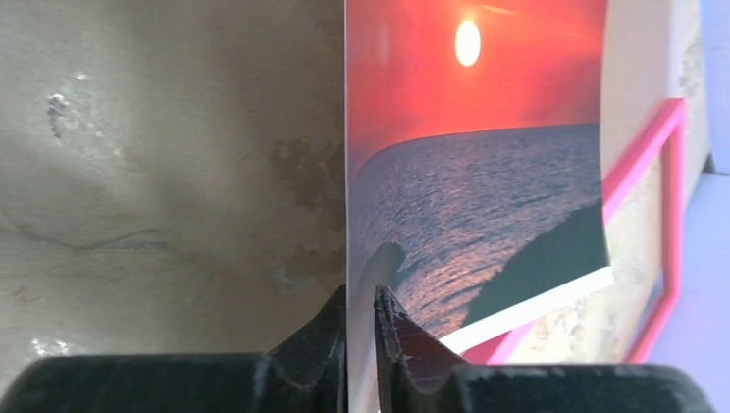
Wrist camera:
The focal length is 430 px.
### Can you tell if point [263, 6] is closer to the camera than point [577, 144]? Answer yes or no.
yes

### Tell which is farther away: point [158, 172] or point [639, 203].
point [639, 203]

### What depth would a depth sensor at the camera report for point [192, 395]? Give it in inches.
1.3

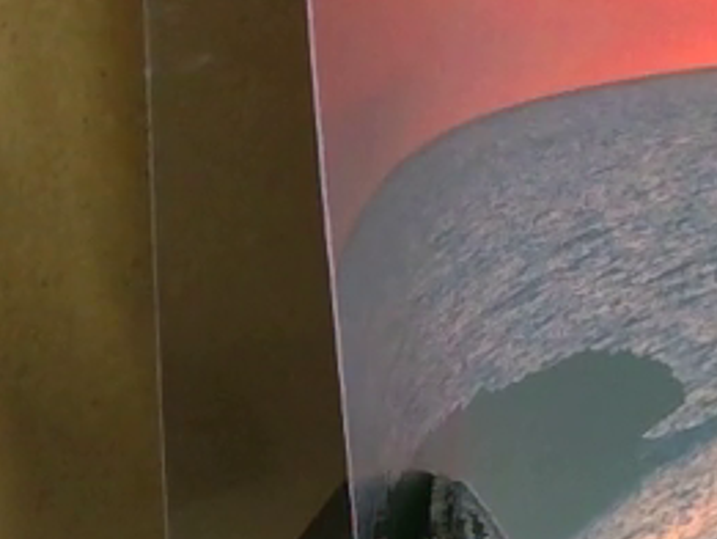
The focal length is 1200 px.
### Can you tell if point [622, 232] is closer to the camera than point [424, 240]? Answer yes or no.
no

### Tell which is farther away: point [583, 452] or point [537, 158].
point [583, 452]

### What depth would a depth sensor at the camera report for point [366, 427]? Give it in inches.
6.2

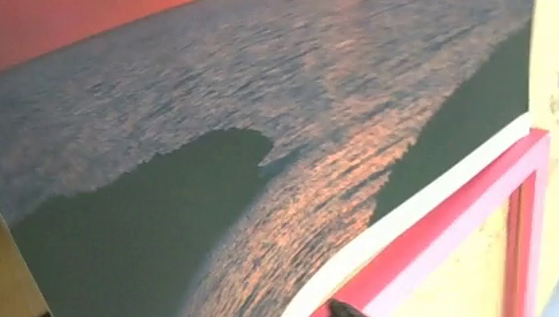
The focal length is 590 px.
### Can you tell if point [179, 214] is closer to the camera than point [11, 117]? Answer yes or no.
no

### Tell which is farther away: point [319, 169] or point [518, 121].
point [518, 121]

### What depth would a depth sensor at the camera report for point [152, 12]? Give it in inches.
7.3

